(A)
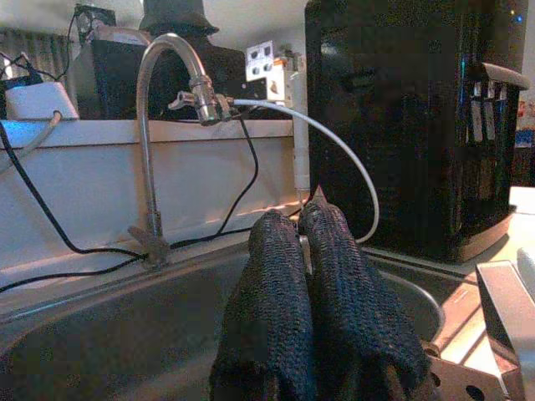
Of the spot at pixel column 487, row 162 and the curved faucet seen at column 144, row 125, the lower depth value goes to the curved faucet seen at column 144, row 125.
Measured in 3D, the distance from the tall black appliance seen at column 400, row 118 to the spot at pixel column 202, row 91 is 30.4 centimeters.
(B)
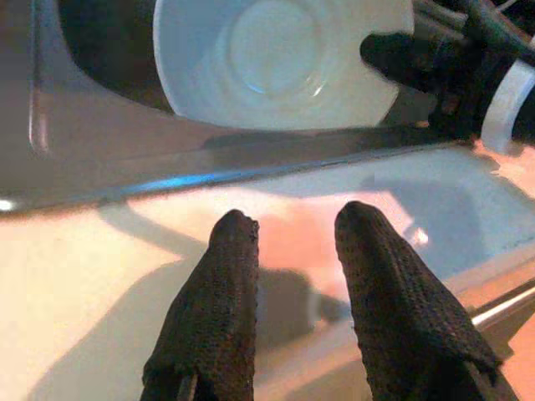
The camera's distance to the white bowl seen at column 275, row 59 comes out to 23.9 centimeters.
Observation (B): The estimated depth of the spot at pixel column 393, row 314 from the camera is 6.4 centimeters.
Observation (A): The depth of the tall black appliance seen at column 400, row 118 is 50.8 centimeters.
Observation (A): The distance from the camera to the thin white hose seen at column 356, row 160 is 46.7 centimeters.
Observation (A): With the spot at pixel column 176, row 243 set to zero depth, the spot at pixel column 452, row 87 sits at -15.8 centimeters.
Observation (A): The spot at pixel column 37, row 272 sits 46.5 centimeters from the camera.
